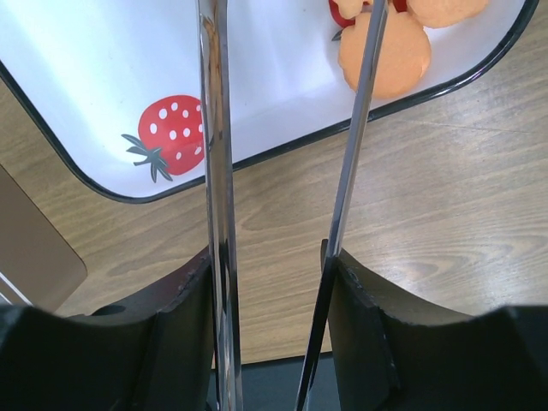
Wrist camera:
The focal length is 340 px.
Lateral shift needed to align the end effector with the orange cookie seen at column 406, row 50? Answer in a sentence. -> The arm's lateral step to align the jaws with the orange cookie seen at column 406, row 50 is 6.1 cm to the right.
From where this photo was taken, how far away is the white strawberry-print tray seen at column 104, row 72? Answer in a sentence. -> Looking through the camera, the white strawberry-print tray seen at column 104, row 72 is about 19.1 cm away.
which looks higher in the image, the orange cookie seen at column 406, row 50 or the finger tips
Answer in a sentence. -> The orange cookie seen at column 406, row 50 is higher in the image.
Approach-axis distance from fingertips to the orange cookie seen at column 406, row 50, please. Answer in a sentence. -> Projected onto the approach axis, the distance from the fingertips to the orange cookie seen at column 406, row 50 comes to 6.9 cm.
